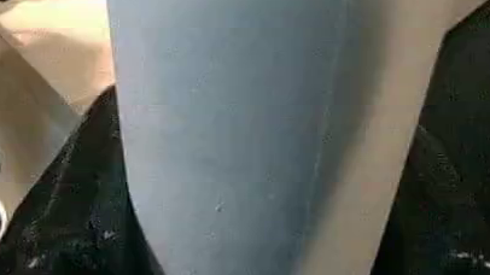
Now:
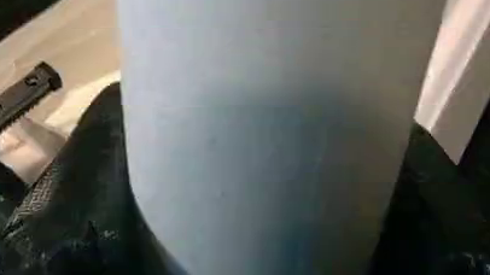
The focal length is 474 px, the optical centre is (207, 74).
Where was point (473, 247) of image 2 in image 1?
on the gripper
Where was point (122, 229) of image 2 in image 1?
on the gripper
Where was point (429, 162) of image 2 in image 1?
on the gripper
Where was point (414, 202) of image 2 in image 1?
on the gripper
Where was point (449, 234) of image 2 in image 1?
on the gripper
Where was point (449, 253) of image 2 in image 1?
on the gripper
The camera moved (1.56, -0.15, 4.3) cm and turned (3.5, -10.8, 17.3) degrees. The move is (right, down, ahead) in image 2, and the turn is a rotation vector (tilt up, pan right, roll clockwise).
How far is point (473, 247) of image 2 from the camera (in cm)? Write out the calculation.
Match in image 1: it moves with the camera, so can't triangulate
Depth by eye ≈ 6.1 cm
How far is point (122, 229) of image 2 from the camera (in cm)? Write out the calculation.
Match in image 1: it moves with the camera, so can't triangulate
Depth by eye ≈ 6.8 cm
